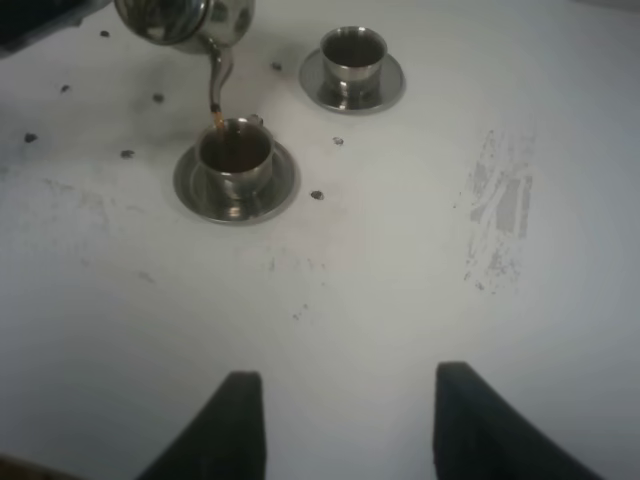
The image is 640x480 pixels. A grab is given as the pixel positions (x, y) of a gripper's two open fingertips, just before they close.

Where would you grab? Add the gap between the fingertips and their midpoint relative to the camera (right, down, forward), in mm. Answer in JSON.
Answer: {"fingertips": [[307, 72], [395, 78]], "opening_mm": 79, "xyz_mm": [26, -149, 549]}

